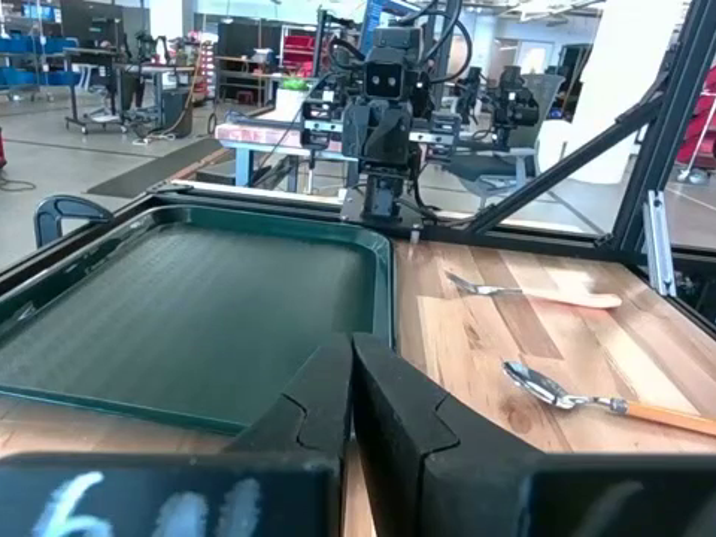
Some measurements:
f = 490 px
In an image editor, if I drag the orange cutlery handle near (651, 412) horizontally until it overlaps the gripper, which direction, left or right, do I drag?
=> left
If the robot grabbed at the view's centre and missed the orange cutlery handle, on which side of the orange cutlery handle did that attempt land, left or right?
=> left
